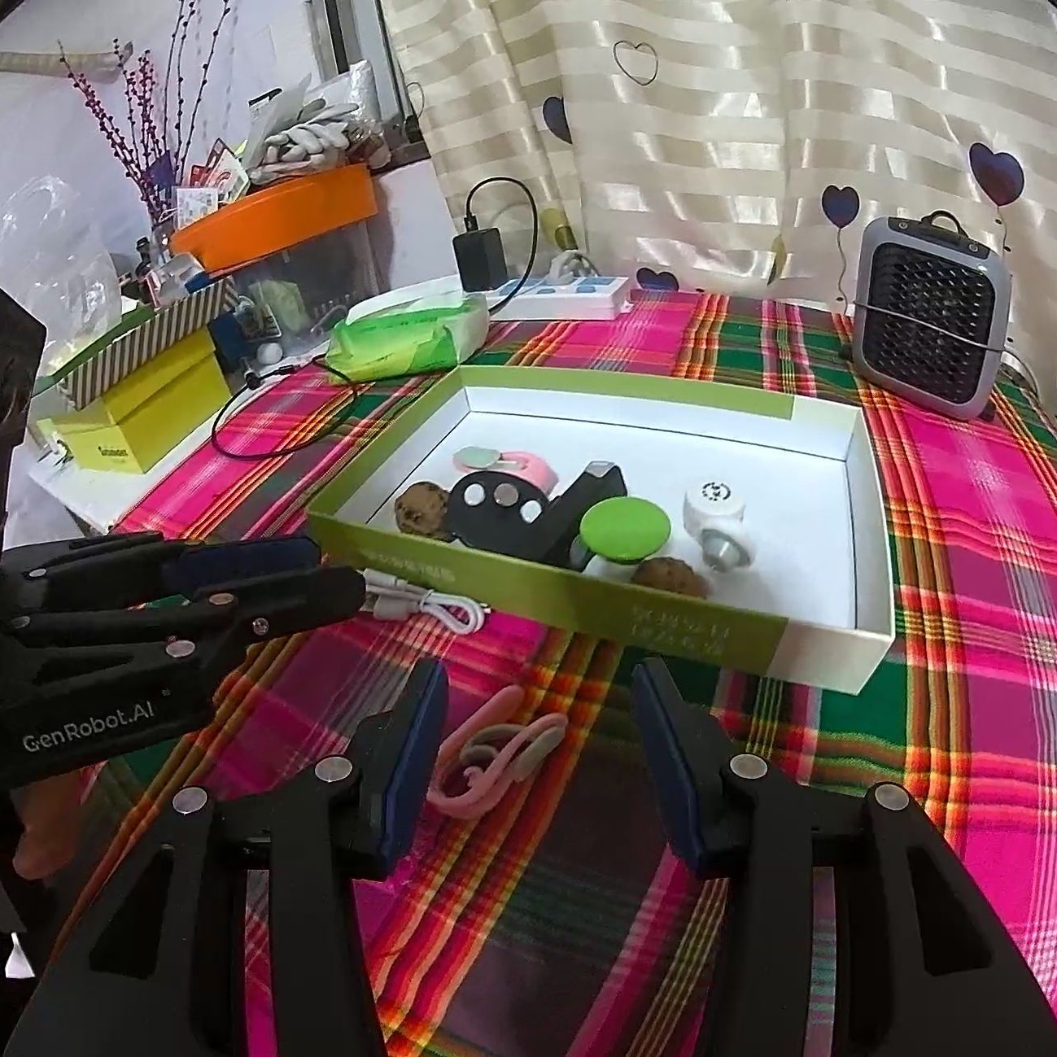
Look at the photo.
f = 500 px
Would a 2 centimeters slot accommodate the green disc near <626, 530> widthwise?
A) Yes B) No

B

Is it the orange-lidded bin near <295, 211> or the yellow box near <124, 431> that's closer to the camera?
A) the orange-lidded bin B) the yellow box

B

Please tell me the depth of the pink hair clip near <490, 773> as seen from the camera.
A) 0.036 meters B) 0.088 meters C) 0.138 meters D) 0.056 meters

C

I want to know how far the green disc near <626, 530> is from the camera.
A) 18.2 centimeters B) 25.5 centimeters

A

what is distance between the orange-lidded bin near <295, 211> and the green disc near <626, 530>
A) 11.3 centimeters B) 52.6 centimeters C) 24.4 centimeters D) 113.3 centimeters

B

